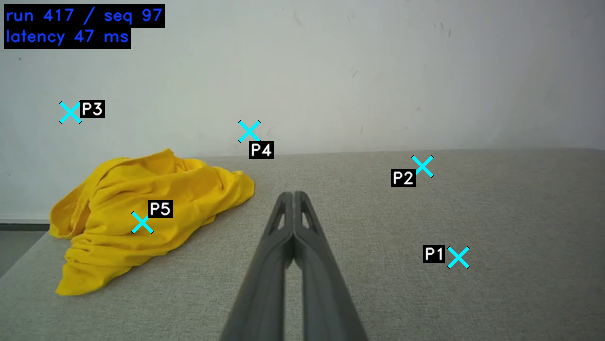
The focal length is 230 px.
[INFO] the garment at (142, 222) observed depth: 242mm
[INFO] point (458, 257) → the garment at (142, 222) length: 330mm
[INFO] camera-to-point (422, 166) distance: 391mm
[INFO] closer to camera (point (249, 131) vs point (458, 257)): point (458, 257)
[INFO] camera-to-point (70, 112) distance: 562mm
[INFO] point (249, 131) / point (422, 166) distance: 394mm
